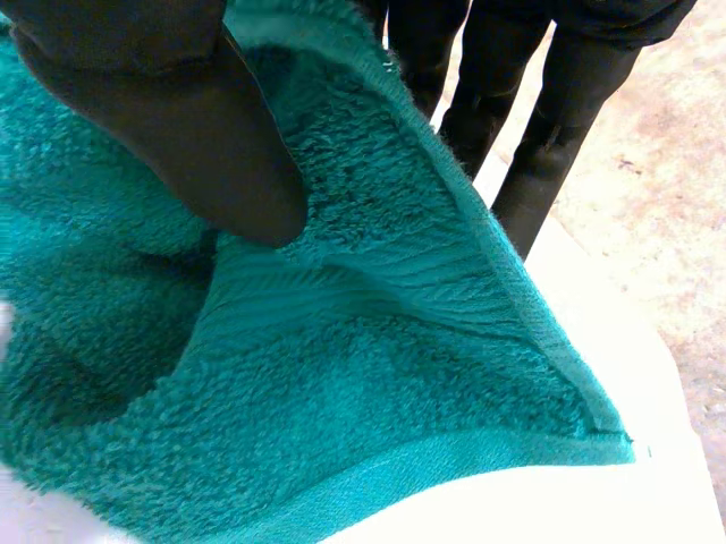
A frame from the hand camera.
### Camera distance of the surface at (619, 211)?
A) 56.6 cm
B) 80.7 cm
A

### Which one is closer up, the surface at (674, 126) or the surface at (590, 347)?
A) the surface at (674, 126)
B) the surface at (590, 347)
B

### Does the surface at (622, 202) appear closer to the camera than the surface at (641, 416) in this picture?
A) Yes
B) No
B

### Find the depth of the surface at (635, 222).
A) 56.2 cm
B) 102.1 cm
A

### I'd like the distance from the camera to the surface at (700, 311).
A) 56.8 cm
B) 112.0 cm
A

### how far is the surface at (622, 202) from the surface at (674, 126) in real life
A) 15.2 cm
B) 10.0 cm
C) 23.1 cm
B

